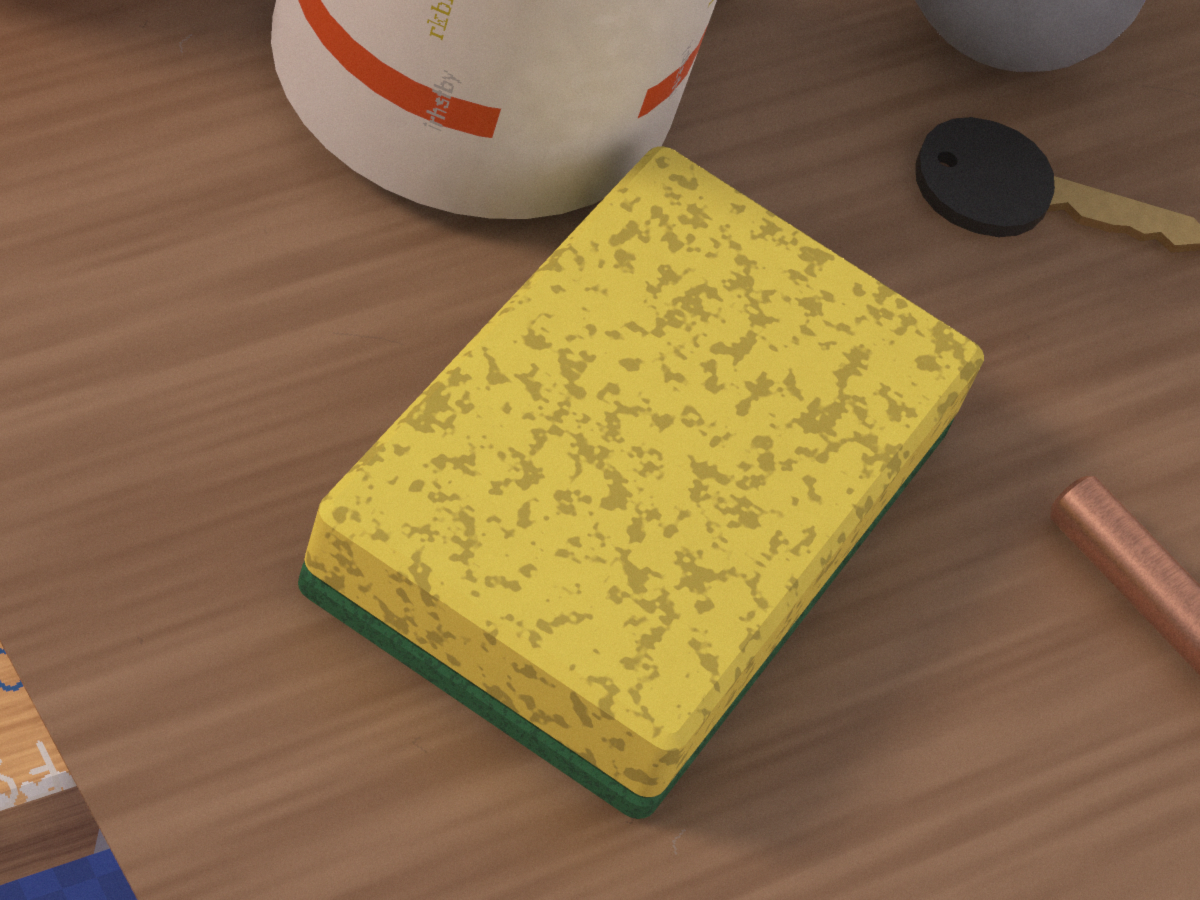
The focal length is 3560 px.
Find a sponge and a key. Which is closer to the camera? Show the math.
Sponge: pixel (639, 478), depth: about 59.2 cm
Key: pixel (1026, 188), depth: about 68.2 cm
Compare the depths: 59.2 < 68.2
Closer to the camera: sponge
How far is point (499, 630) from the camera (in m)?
0.57
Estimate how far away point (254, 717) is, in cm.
57.6
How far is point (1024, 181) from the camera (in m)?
0.68
